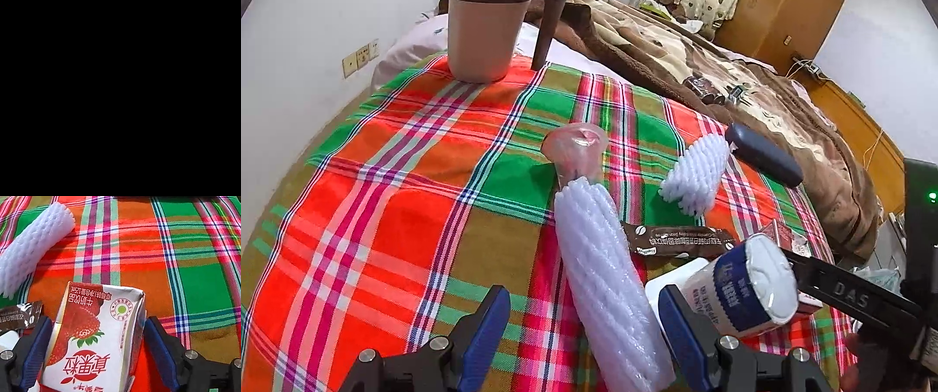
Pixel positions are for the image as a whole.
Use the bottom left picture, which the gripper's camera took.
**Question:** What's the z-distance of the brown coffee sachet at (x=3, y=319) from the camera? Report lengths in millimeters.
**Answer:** 133

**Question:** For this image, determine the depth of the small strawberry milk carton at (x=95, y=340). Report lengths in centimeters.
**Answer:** 9.6

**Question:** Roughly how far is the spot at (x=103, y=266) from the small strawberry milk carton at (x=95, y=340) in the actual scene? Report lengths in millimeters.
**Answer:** 78

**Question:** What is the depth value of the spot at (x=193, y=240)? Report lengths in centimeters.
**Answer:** 15.8

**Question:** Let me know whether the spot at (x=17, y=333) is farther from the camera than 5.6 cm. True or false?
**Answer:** true

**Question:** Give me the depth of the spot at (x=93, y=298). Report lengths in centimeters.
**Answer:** 10.7

